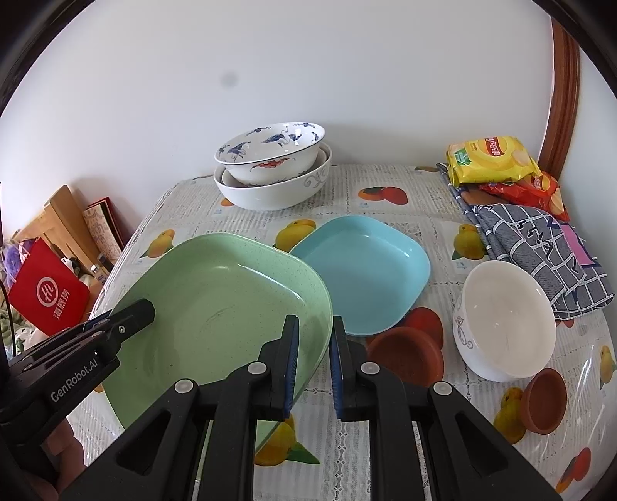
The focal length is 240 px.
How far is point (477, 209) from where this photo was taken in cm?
28.4

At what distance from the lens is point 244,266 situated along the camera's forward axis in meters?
0.17

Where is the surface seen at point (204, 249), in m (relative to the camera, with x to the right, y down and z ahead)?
(-0.082, -0.010, 0.167)

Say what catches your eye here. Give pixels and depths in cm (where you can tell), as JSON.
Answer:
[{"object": "small white bowl", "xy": [505, 320], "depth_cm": 20.3}, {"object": "checked cloth", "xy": [540, 251]}, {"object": "blue plate", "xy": [366, 270], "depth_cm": 27.1}, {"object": "green plate", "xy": [216, 308], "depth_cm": 15.2}]

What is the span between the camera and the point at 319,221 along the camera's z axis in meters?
0.33

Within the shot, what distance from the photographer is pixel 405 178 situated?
40.7cm

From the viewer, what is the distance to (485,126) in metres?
0.36

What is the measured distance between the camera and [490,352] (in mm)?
187

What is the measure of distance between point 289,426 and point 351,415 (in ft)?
0.49

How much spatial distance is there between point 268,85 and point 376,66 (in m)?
0.21

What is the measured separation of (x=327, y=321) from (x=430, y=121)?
0.47 metres

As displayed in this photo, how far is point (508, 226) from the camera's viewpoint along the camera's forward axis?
23.1cm

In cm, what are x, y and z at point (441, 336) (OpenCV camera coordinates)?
(13.2, 7.6, 21.2)

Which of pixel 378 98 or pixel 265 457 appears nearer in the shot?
pixel 265 457

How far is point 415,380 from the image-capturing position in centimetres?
18.0

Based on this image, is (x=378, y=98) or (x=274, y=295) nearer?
(x=274, y=295)

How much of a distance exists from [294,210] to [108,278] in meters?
0.37

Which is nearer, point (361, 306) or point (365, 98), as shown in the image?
point (361, 306)
